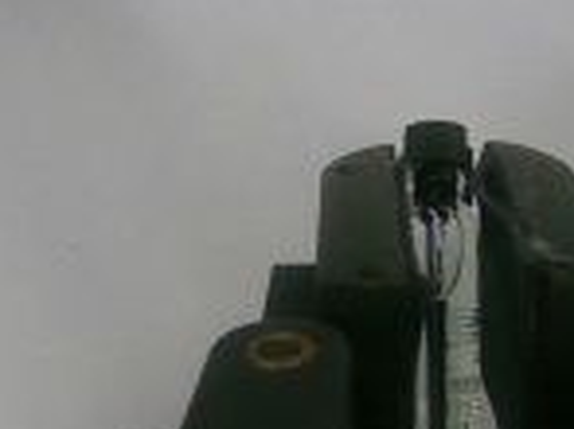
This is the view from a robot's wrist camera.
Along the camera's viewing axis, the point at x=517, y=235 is 3 in out.
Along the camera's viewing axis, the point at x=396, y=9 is 6 in out.
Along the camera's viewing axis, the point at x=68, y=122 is 7 in out.
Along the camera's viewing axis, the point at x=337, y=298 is 3 in out.
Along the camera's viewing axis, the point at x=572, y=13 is 6 in out.
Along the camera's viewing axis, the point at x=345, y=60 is 6 in out.
